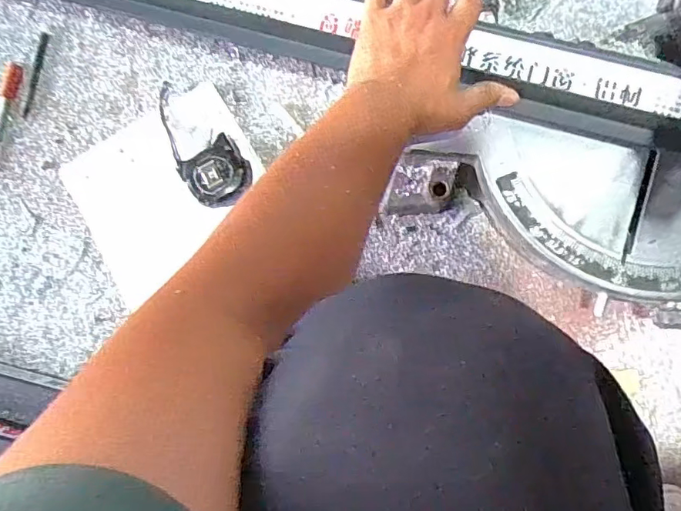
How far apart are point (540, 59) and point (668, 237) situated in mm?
213

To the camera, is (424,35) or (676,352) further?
(676,352)

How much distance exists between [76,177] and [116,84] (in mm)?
123

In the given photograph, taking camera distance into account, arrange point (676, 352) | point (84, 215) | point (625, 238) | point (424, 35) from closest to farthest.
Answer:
point (424, 35)
point (625, 238)
point (676, 352)
point (84, 215)

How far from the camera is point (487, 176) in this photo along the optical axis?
0.515 meters

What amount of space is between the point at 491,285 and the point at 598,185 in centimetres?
15.2

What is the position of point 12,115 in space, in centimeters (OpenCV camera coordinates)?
(-40.4, -17.3, 64.8)

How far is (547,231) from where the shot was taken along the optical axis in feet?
1.665

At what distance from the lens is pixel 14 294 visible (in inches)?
25.17

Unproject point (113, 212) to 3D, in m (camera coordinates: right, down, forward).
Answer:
(-0.268, -0.051, 0.622)

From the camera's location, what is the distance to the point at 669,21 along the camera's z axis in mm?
475

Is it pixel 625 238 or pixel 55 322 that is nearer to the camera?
pixel 625 238

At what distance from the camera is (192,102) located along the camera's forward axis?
61.7 cm

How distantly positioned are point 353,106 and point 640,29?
317 mm

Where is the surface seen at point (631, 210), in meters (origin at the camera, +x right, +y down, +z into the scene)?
(0.277, -0.043, 0.501)

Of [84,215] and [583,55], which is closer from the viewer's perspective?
[583,55]

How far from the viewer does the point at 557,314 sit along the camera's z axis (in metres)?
0.580

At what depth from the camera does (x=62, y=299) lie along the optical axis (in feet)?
2.071

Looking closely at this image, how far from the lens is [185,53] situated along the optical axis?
2.063 feet

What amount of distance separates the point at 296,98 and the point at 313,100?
0.020 meters

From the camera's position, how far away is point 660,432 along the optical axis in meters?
0.560

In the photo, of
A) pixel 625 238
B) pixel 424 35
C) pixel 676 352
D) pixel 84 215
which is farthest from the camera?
pixel 84 215

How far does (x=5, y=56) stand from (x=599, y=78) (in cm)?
67.1
